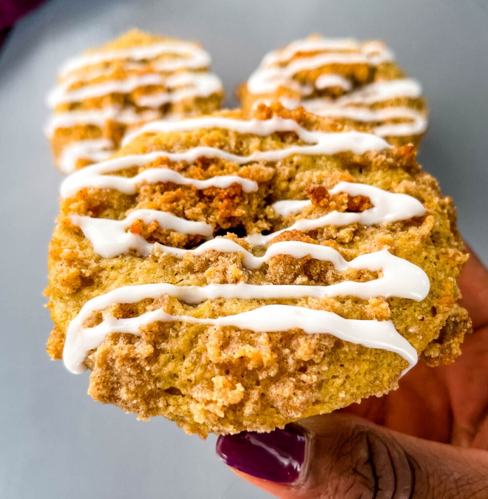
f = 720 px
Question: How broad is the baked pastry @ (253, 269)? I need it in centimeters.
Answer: 7.2

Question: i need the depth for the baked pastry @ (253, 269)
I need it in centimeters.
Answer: 12.5

